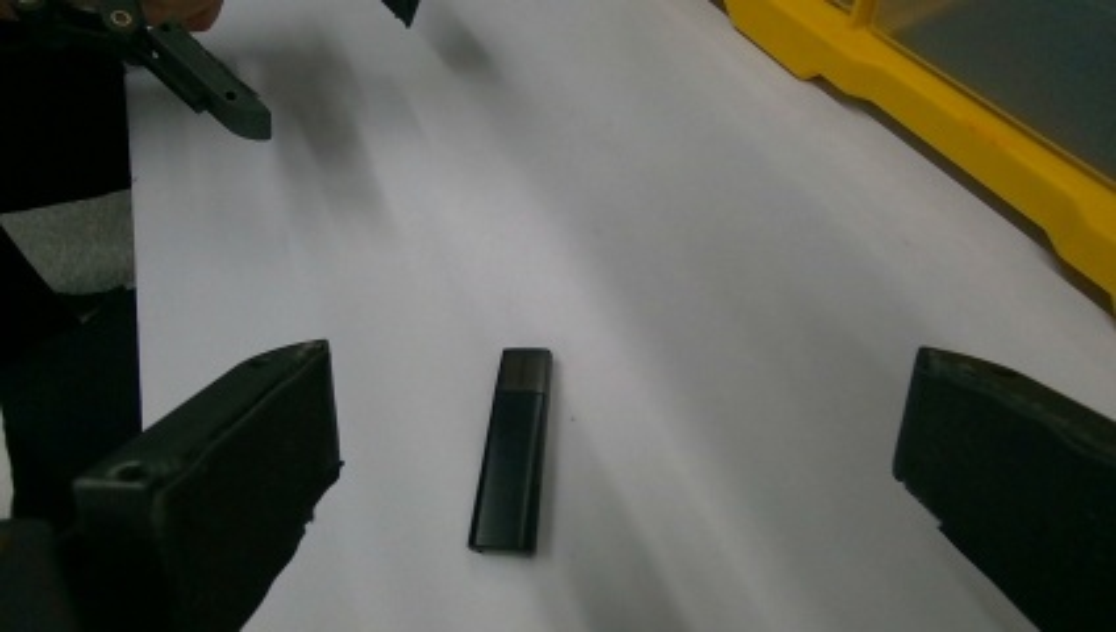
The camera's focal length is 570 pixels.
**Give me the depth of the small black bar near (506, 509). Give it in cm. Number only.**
15

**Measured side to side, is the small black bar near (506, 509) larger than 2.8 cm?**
No.

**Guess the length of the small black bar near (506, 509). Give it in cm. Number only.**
6

